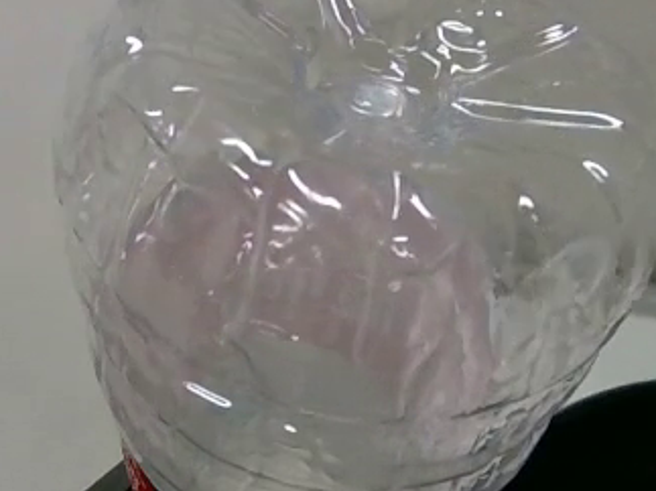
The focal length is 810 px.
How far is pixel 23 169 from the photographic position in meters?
0.740

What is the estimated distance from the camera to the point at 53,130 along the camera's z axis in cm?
75.6

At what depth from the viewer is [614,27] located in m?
0.621

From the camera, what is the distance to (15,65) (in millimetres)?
734

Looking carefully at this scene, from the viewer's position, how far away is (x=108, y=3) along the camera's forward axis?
0.782 meters

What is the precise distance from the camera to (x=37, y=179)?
0.748m

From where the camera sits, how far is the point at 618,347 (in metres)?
0.752

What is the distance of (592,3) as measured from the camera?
617 mm
